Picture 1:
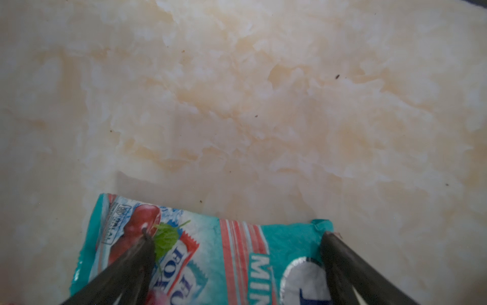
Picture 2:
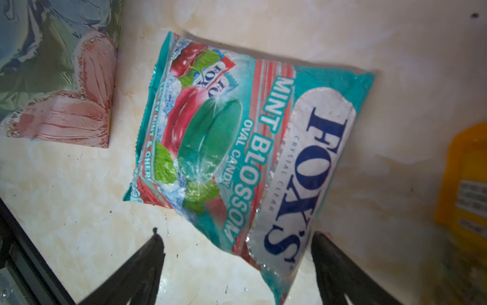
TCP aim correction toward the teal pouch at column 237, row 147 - 0.2 centimetres to the right / 4.3 centimetres up.
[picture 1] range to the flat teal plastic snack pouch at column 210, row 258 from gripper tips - 1.5 centimetres.
